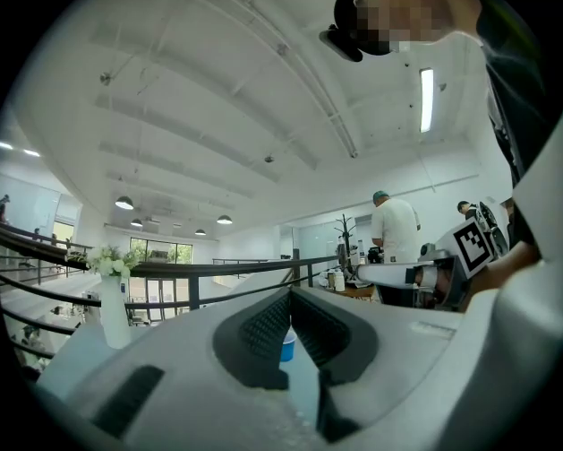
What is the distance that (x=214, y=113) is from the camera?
218.6 centimetres

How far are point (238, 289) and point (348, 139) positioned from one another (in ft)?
13.171

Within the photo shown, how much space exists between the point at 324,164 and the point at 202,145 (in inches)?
134.35

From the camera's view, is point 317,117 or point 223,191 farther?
point 223,191

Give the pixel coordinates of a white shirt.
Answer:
[395,229]

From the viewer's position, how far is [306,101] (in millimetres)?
1931

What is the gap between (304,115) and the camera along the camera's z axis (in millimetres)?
2249

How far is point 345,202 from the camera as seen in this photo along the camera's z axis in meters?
3.196

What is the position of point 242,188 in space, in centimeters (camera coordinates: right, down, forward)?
(-159.2, -147.3, 522.7)

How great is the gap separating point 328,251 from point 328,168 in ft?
10.736

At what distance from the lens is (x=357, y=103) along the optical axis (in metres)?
1.692

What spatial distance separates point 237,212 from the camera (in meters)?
6.410

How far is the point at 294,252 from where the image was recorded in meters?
4.090

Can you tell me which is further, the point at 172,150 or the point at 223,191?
the point at 223,191

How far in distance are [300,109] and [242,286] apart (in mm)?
3732

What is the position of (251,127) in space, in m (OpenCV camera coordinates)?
(-0.700, -2.236, 2.660)

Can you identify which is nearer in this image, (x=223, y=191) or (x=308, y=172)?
(x=308, y=172)

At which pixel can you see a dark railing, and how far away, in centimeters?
[221,268], 87.0 centimeters

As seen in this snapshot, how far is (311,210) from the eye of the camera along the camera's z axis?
12.706 ft
